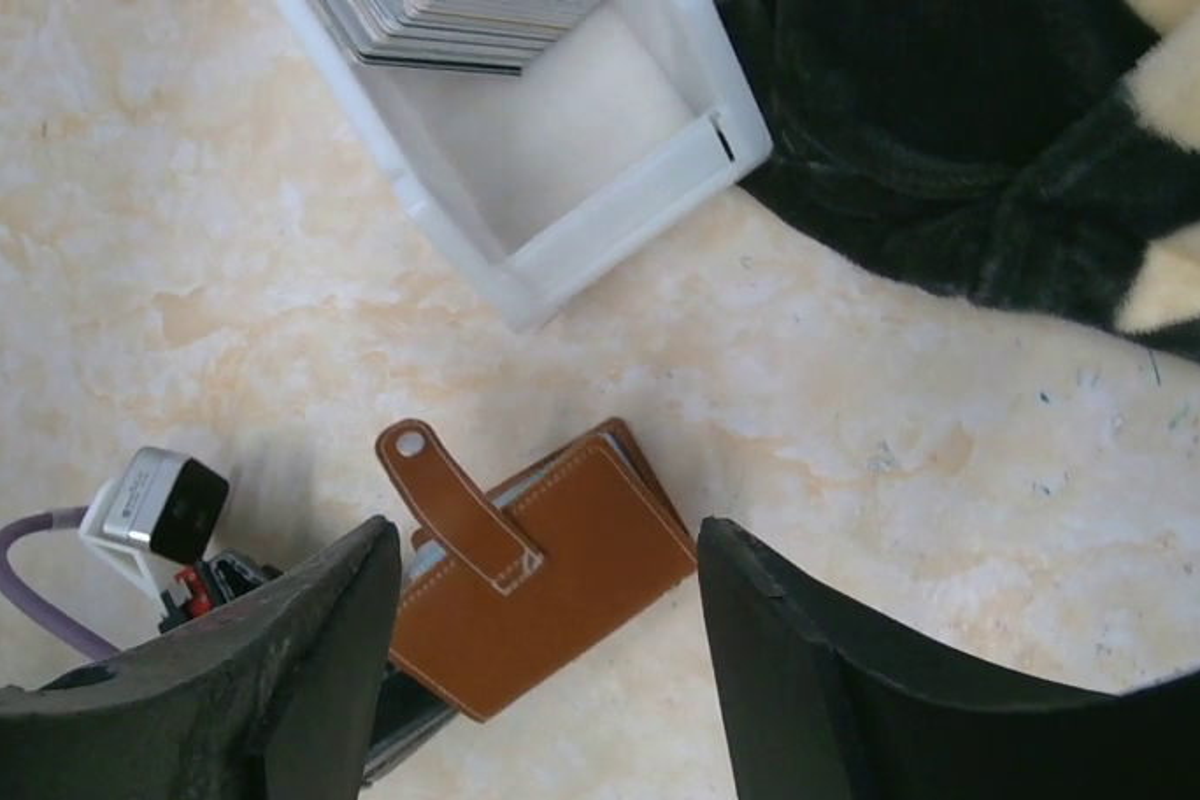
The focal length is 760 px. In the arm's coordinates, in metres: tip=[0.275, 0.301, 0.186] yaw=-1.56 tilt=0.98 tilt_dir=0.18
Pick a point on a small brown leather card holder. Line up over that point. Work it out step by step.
Small brown leather card holder: pixel (553, 553)
Where the gripper would land: (638, 516)
Offset right in the image ≈ -0.027 m
Offset up in the image ≈ -0.013 m
Image right, in the arm's axes = (cos(yaw), sin(yaw)) = (cos(-1.56), sin(-1.56)) = (0.011, -1.000)
Image up, in the arm's axes = (-sin(yaw), cos(yaw)) = (1.000, 0.011)
Move = offset right × image right + offset up × image up = -0.027 × (0.011, -1.000) + (-0.013) × (1.000, 0.011) = (-0.013, 0.027) m
Goal = tip + move = (0.275, 0.301) + (-0.013, 0.027) = (0.262, 0.328) m
Distance to move = √((-0.013)² + 0.027²) = 0.030 m
Lined up already (within 0.02 m)? 0.030 ≥ 0.02, so no
